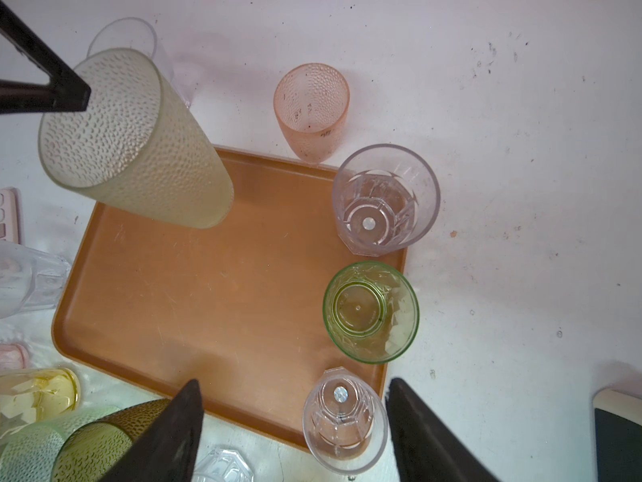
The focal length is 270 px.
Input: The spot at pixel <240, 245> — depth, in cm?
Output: 30.8 cm
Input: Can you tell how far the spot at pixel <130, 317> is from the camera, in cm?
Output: 29.4 cm
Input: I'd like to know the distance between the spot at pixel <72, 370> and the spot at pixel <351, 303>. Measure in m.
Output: 0.336 m
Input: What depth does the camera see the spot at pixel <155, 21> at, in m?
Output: 0.383 m
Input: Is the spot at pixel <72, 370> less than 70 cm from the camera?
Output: yes
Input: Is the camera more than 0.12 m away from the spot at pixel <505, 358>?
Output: yes
